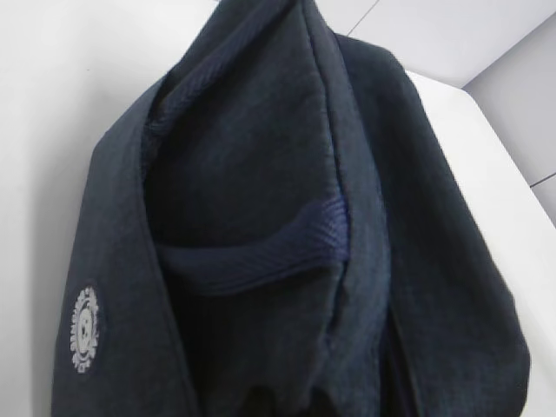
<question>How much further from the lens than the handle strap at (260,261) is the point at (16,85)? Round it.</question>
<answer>7 inches</answer>
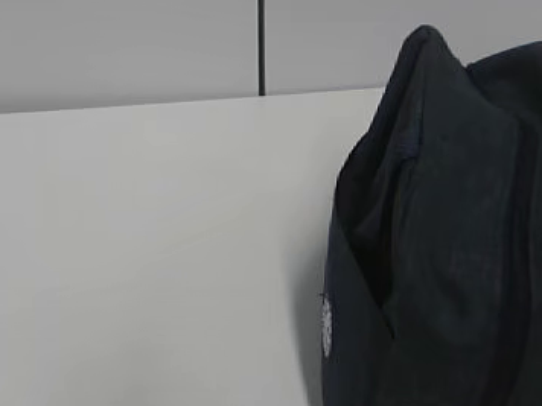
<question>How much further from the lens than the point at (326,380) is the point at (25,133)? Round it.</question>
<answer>11 inches</answer>
